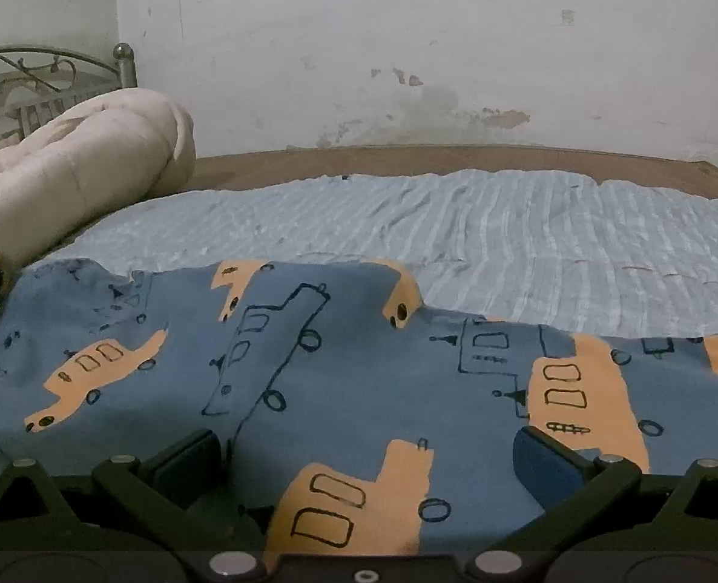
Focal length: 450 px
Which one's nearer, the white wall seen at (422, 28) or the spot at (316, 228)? the spot at (316, 228)
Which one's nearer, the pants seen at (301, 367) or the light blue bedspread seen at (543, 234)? the pants
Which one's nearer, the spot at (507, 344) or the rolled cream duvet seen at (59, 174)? the spot at (507, 344)
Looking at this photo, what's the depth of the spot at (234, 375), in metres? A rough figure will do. roughly 0.19 m
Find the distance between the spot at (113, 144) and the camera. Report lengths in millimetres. roughly 707 mm
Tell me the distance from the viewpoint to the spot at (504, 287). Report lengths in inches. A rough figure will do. roughly 11 in
